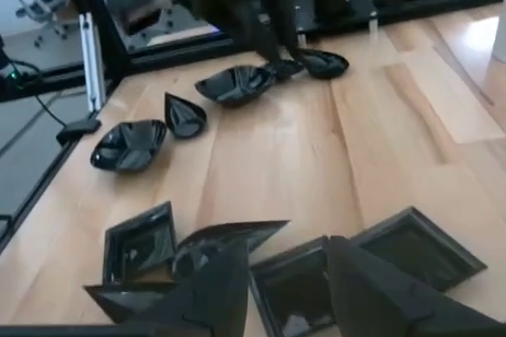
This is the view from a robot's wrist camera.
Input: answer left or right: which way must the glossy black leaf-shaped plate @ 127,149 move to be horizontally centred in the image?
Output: Right
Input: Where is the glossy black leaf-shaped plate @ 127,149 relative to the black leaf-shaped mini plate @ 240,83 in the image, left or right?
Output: Left
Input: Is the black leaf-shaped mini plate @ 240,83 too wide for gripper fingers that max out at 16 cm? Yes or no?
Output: No
